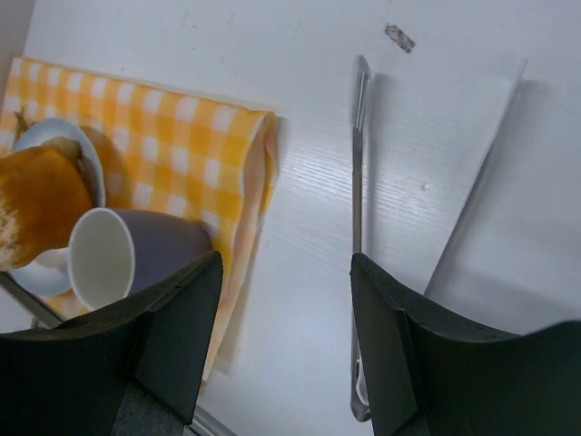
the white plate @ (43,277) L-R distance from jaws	left by 12 inches
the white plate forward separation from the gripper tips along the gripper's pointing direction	5 inches
